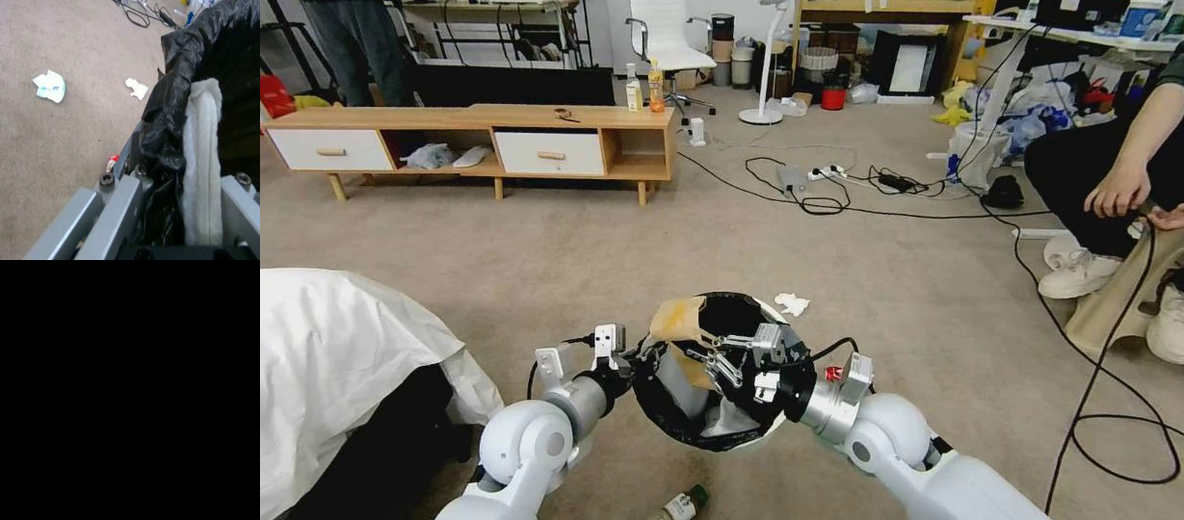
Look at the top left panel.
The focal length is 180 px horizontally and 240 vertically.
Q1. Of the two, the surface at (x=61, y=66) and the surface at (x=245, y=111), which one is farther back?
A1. the surface at (x=61, y=66)

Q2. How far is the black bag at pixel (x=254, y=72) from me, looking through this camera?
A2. roughly 16.2 centimetres

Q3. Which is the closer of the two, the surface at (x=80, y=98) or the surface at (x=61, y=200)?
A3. the surface at (x=61, y=200)

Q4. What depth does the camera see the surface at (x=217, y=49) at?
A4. roughly 14.1 centimetres

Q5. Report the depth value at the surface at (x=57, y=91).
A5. roughly 66.3 centimetres

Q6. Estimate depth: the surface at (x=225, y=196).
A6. roughly 8.3 centimetres

